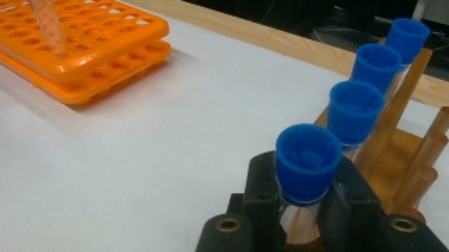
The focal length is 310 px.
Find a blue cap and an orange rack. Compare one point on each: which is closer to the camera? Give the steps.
Blue cap: pixel (308, 146), depth ≈ 8.4 cm
Orange rack: pixel (112, 32), depth ≈ 28.9 cm
Compare the depths: 8.4 < 28.9
Closer to the camera: blue cap
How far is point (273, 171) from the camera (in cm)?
9.0
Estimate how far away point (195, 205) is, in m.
0.213
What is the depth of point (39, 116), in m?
0.274
